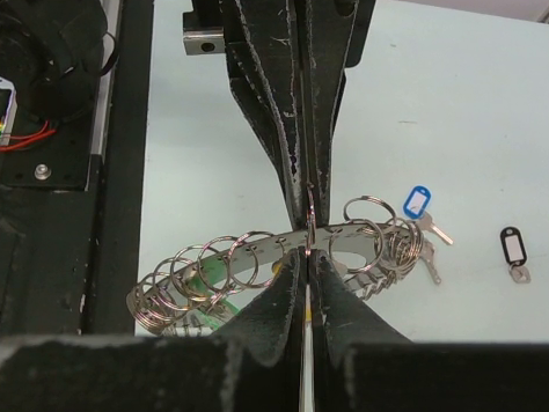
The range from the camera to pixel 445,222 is 50 cm.
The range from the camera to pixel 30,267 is 40 cm.
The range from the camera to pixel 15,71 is 38 cm.
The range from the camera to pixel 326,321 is 9 cm.
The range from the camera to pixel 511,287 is 48 cm.
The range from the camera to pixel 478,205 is 52 cm.
